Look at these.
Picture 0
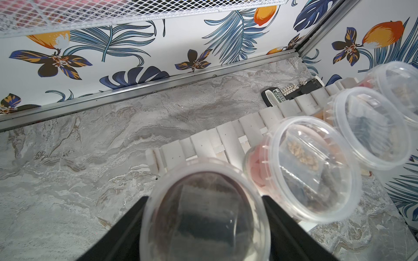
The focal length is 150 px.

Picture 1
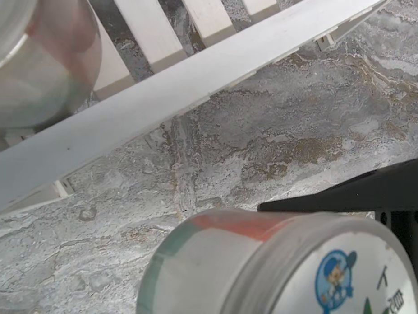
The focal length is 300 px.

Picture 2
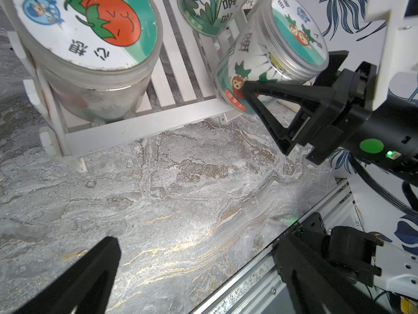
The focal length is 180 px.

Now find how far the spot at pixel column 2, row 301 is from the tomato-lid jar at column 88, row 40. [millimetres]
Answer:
307 millimetres or so.
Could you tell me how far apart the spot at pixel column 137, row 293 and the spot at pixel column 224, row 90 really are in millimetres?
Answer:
310 millimetres
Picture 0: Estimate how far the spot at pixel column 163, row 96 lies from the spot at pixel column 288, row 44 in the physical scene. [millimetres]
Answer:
My estimate is 573 millimetres.
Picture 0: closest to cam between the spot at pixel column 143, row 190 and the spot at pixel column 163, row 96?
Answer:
The spot at pixel column 143, row 190 is the nearer one.
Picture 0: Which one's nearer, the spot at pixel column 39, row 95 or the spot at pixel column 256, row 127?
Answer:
Going with the spot at pixel column 256, row 127.
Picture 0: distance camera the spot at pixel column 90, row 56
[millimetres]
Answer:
That's 347 millimetres.
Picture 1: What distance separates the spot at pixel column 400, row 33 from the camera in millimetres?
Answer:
Approximately 326 millimetres.
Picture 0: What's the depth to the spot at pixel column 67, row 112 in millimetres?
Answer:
It's 410 millimetres away.
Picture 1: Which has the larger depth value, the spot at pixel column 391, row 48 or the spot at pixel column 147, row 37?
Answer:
I'd go with the spot at pixel column 391, row 48.
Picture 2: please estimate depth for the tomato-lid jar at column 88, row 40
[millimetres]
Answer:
Roughly 94 millimetres.
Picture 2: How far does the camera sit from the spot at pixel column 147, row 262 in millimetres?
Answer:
The depth is 289 millimetres.
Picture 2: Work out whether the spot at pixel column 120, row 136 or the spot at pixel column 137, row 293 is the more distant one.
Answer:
The spot at pixel column 137, row 293, by depth.
